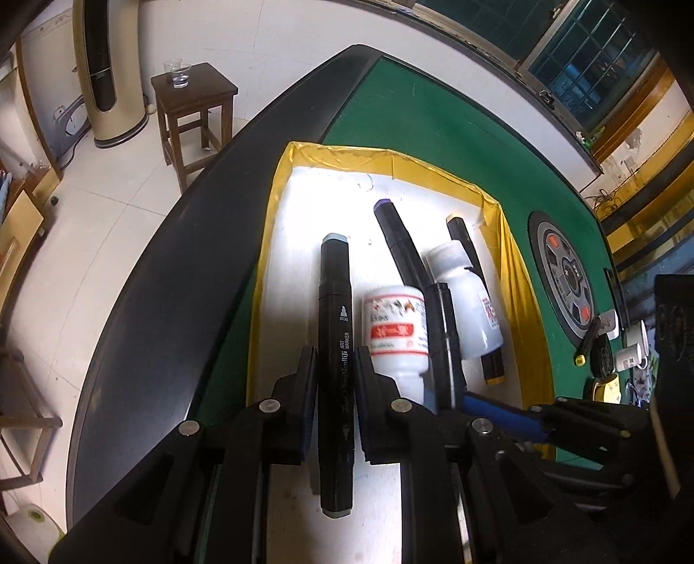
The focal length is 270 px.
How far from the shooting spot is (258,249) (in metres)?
0.153

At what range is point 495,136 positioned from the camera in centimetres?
39.0

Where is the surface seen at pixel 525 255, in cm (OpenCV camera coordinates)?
(22.1, -3.5, 25.0)

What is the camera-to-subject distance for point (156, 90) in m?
0.575

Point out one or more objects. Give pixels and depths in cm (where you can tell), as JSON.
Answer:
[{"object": "round grey disc", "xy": [564, 277], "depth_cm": 26.8}, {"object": "wooden stool", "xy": [190, 100], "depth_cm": 58.2}, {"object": "purple-capped marker", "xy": [397, 242], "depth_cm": 16.8}, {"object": "yellow-ended marker", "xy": [466, 242]}, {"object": "black art marker", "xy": [334, 303], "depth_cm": 12.6}]

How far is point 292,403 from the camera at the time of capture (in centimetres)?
8.2

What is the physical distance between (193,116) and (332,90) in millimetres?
1151

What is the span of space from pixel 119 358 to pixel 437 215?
0.781ft

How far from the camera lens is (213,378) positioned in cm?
11.9

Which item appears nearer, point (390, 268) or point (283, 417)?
point (283, 417)

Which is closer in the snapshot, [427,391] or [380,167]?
[427,391]

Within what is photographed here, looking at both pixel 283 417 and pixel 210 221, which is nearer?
pixel 283 417

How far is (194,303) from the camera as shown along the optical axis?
0.422 feet

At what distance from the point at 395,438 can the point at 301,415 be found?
30mm

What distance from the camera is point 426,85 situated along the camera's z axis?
15.47 inches

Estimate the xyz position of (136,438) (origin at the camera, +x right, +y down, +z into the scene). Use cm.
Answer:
(-10.0, 7.7, 9.1)

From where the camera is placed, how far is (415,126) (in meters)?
0.287

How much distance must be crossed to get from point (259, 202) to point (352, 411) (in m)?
0.137
